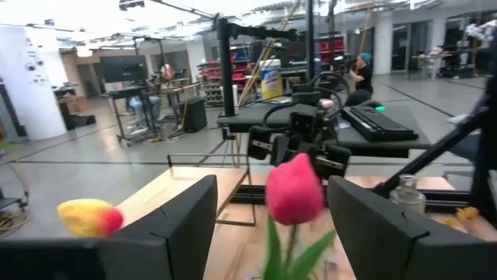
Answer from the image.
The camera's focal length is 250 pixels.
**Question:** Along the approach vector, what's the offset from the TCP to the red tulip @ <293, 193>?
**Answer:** roughly 5.9 cm

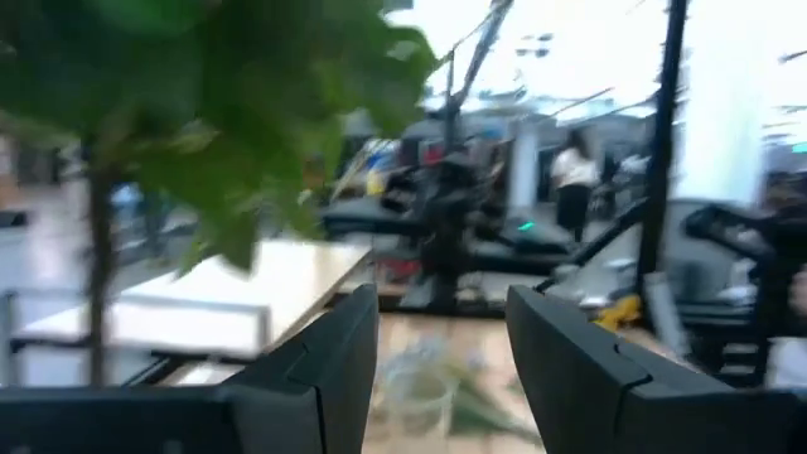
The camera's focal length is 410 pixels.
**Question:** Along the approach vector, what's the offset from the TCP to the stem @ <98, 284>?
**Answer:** roughly 3.1 cm

